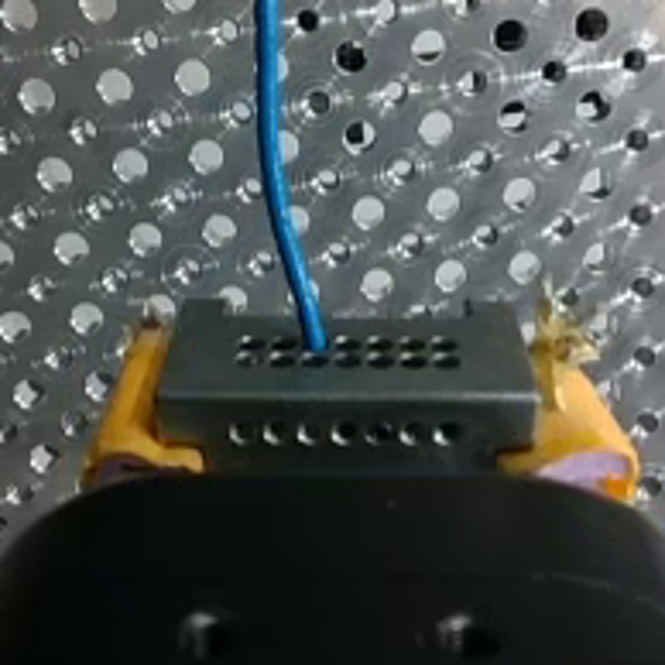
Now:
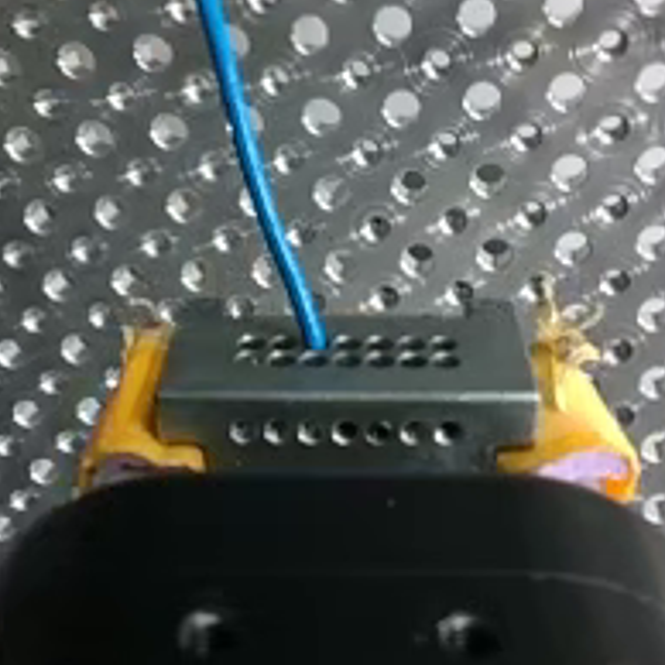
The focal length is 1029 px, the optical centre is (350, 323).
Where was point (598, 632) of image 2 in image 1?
on the gripper
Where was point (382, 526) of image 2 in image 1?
on the gripper
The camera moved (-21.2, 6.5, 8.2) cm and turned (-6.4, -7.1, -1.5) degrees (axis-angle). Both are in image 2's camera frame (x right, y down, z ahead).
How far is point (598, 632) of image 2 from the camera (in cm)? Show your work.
Same point in image 1: it moves with the camera, so can't triangulate
Depth ≈ 7.5 cm
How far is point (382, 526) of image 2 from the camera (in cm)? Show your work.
Same point in image 1: it moves with the camera, so can't triangulate
Depth ≈ 8.5 cm
